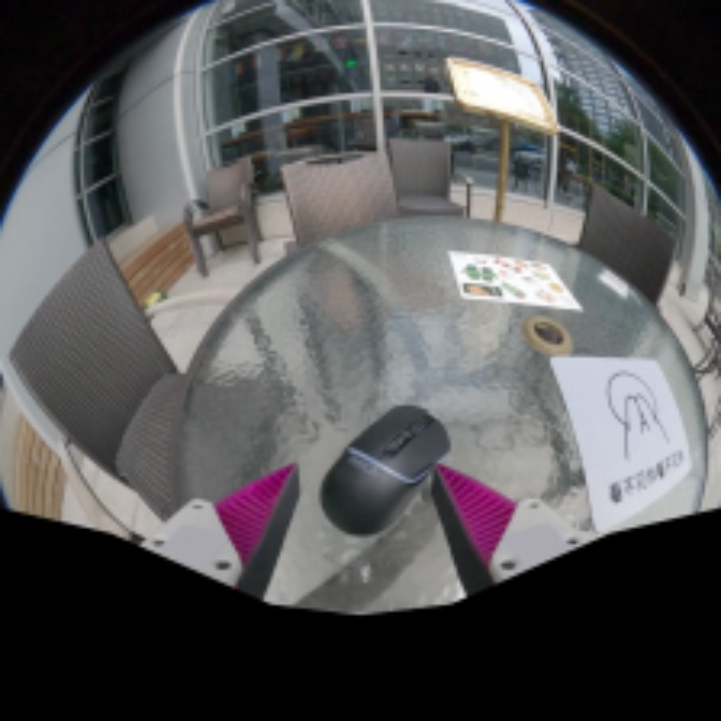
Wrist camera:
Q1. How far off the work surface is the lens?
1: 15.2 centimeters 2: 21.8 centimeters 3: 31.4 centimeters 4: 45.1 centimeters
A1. 2

